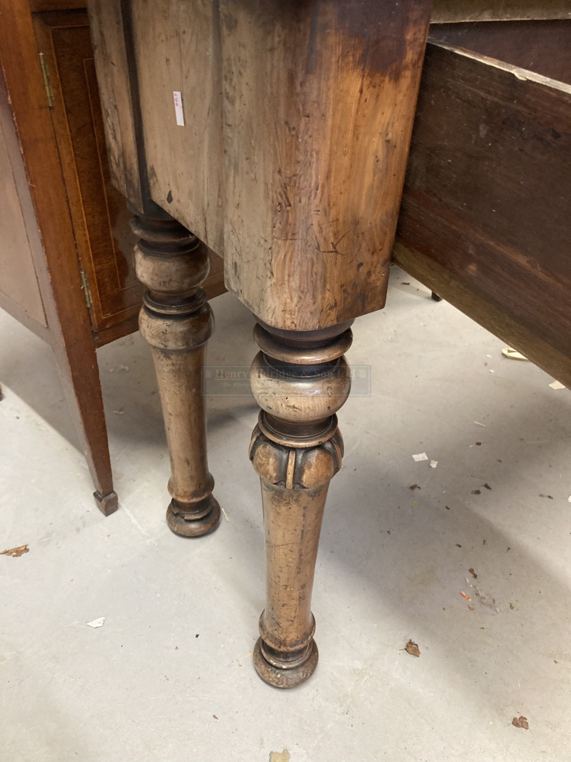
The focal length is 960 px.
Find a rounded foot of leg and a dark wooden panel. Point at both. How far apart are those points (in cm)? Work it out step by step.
Rounded foot of leg: pixel (285, 671), depth ≈ 129.1 cm
Dark wooden panel: pixel (90, 169), depth ≈ 124.4 cm
Gap across the image ≈ 71.0 cm
Depth gap = 129.1 − 124.4 = 4.7 cm
Distance = √(gap across the image² + depth gap²) = √(71.0² + 4.7²) = 71.2 cm
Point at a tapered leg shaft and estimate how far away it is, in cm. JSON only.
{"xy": [295, 484], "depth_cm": 104.6}
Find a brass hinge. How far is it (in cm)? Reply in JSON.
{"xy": [46, 81], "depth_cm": 115.1}
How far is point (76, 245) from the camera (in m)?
1.276
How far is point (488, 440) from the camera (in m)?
1.726
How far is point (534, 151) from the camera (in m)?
0.790
